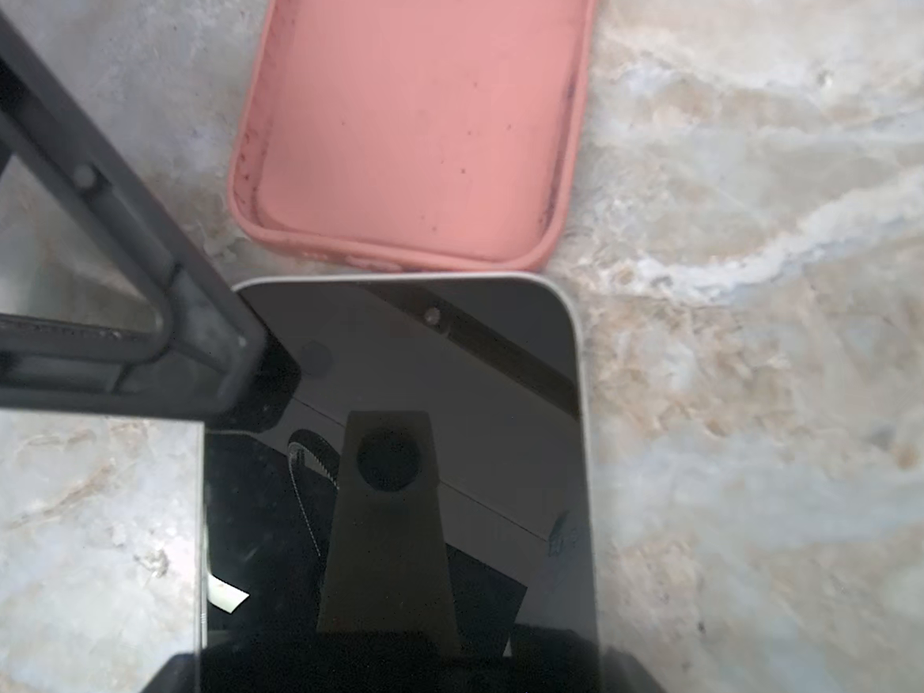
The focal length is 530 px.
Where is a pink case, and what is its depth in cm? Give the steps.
Location: (411, 123)
Edge pixels: (258, 51), (584, 102)
Apparent size = √((584 - 258)² + (102 - 51)²) = 330 px
True size ≈ 7.8 cm
Depth = focal length × true size / apparent size = 530 × 7.8 / 330 = 12.5 cm
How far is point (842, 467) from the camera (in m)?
0.096
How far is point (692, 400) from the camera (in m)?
0.102
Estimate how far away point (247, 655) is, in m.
0.092
